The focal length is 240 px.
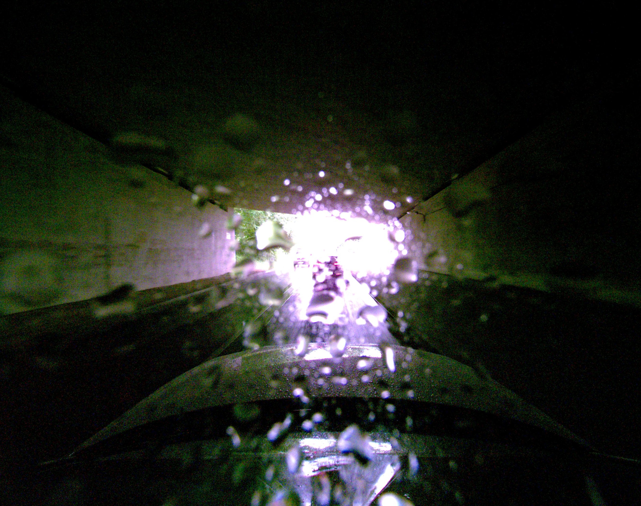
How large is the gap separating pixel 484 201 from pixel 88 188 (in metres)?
14.2

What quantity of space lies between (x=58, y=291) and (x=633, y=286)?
14.0 m

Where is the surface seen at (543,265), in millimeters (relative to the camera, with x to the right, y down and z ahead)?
(6589, 413, 7223)

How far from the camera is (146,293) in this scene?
896 centimetres

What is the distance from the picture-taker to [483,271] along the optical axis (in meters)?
10.0

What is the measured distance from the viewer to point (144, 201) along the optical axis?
9.90m

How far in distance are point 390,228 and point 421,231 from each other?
828 cm

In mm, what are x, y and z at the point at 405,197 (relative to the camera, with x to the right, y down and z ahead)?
(5429, -3627, 16188)

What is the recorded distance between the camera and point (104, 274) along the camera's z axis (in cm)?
800

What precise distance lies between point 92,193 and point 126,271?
111 inches

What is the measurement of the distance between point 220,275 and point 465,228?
14.6 metres

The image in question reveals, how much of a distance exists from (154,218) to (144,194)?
106 centimetres

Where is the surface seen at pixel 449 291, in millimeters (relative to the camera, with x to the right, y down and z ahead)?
(4111, 1294, 7935)

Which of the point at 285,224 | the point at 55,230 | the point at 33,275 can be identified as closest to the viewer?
the point at 33,275

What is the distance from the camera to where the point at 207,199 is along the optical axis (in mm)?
16203

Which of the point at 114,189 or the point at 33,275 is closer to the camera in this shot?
the point at 33,275

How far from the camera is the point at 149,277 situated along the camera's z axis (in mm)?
10039

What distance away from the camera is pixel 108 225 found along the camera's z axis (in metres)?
8.22

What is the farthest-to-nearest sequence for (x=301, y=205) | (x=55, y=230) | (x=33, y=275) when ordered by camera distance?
(x=301, y=205), (x=55, y=230), (x=33, y=275)

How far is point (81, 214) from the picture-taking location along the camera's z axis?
289 inches

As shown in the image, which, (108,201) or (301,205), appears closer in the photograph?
(108,201)

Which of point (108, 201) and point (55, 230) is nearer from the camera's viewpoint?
point (55, 230)

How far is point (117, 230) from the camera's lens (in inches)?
337
